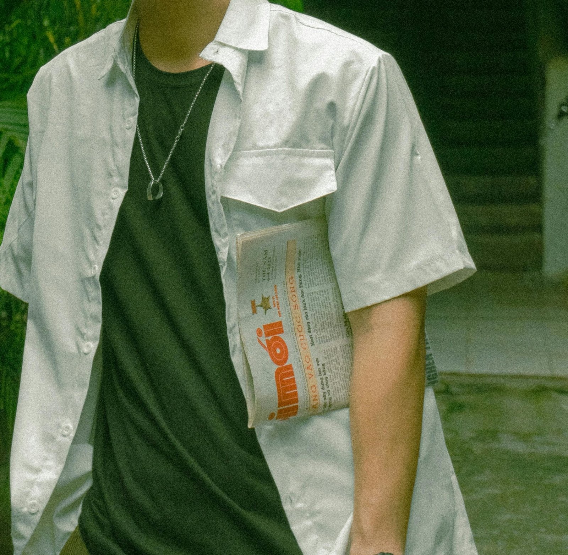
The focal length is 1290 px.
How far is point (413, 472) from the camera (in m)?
1.693
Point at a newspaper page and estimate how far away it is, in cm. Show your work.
Pixel: (293, 323)
Edge pixels: (279, 226), (306, 415)
Span in the image = sqrt((306 - 279)^2 + (415 - 226)^2) = 191 px
Real span: about 25.4 cm
Distance = focal length * real span / span in the image = 1290 * 25.4 / 191 = 171.5 cm
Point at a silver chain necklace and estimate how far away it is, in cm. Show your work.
Pixel: (176, 138)
Edge pixels: (139, 20), (159, 197)
Span in the image = sqrt((159 - 139)^2 + (197 - 20)^2) = 178 px
Real span: about 24.7 cm
Distance = focal length * real span / span in the image = 1290 * 24.7 / 178 = 179.0 cm
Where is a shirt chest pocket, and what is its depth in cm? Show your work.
Pixel: (277, 186)
Edge pixels: (221, 199), (334, 172)
Span in the image = sqrt((334 - 221)^2 + (199 - 172)^2) = 116 px
Real span: about 15.4 cm
Distance = focal length * real span / span in the image = 1290 * 15.4 / 116 = 171.3 cm
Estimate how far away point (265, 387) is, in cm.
169.3
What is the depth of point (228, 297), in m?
1.722
